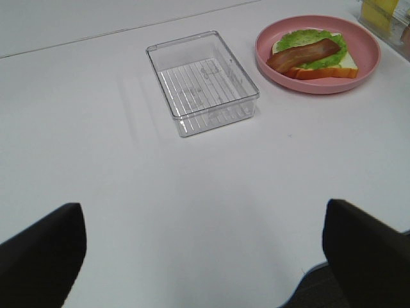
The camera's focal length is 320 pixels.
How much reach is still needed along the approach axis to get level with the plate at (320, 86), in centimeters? 39.1 centimeters.
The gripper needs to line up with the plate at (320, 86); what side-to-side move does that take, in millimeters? 189 millimeters to the right.
